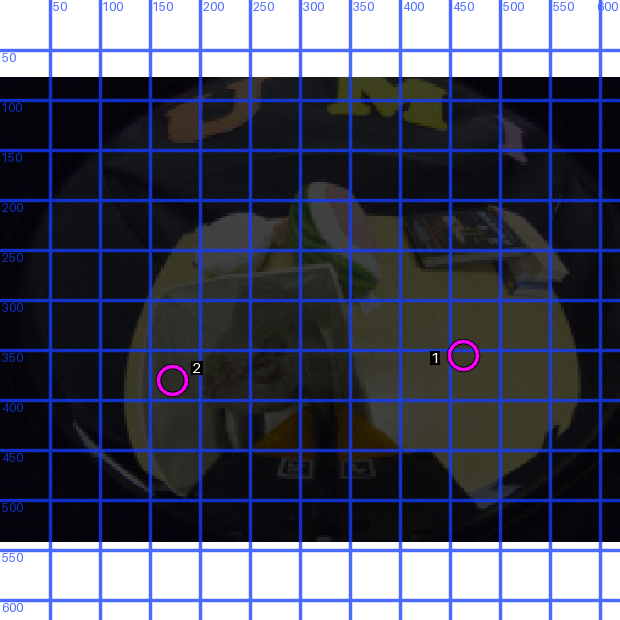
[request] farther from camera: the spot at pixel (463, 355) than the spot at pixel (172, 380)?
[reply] Yes.
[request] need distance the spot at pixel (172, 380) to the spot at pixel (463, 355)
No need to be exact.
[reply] 429mm.
